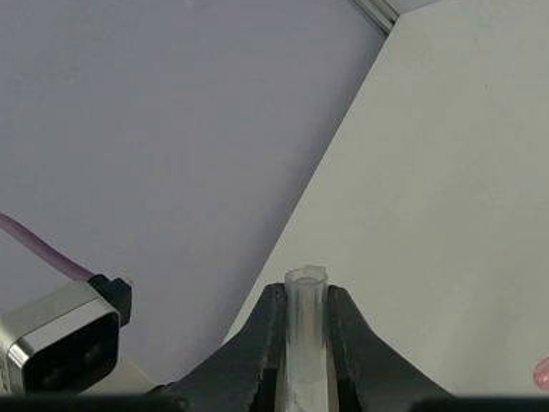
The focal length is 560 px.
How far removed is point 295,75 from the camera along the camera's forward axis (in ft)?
2.782

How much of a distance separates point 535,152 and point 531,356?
20.7cm

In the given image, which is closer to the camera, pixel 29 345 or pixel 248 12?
pixel 29 345

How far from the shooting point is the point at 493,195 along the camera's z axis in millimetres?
531

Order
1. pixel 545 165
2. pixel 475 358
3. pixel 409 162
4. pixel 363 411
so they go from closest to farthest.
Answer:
pixel 363 411 → pixel 475 358 → pixel 545 165 → pixel 409 162

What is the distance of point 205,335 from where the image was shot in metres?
0.798

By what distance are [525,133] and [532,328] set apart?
0.699ft

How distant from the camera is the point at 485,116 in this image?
605mm

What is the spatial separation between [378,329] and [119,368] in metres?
0.359

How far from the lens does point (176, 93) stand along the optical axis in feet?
2.498

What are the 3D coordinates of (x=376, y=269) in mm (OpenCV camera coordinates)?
(112, 70, 607)

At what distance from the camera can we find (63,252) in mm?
702

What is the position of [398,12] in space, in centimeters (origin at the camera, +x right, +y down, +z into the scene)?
(19.9, -31.1, 89.7)

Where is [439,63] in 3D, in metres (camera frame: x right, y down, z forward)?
(0.220, -0.189, 0.737)

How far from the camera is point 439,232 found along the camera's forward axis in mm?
563

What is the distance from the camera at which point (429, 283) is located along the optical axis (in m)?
0.534

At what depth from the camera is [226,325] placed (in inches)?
32.01

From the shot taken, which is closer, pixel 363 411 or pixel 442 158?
pixel 363 411

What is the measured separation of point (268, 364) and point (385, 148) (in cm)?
65.8

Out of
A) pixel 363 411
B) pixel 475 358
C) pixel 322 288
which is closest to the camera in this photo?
pixel 363 411

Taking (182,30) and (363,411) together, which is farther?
(182,30)

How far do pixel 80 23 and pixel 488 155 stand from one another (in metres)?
0.502

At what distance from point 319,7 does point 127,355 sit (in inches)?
22.67
